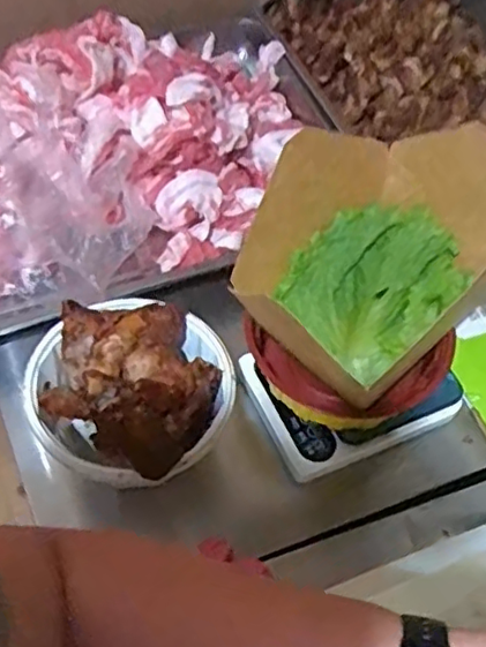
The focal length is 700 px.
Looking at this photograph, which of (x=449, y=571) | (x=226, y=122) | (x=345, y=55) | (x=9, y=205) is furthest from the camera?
(x=345, y=55)

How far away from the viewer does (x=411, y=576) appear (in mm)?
491

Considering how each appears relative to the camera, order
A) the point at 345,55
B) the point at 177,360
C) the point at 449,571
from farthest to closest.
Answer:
the point at 345,55 > the point at 177,360 > the point at 449,571

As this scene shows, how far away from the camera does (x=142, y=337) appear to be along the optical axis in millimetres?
567

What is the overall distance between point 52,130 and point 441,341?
412 millimetres

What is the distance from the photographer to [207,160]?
752mm

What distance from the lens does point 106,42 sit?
76.5 cm

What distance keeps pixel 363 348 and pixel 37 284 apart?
30.9 cm

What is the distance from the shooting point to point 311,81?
0.873 meters

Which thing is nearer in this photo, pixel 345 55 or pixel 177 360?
pixel 177 360

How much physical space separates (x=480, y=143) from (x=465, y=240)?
0.091 m

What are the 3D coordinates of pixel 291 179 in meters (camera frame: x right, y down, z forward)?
(0.037, -0.106, 0.556)

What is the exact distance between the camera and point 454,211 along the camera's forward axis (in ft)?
1.946

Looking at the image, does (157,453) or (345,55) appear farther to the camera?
(345,55)

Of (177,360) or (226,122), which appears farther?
(226,122)

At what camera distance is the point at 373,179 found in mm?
605

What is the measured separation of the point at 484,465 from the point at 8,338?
0.467 metres

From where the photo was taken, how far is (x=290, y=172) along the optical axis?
552mm

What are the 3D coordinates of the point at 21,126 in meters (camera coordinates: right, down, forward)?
(-0.212, -0.183, 0.704)

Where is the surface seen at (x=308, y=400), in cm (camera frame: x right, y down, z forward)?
(5.7, 6.9, 60.7)

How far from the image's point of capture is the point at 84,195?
68.2cm

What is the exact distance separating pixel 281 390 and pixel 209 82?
31.0cm

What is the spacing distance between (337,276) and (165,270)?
0.197 metres
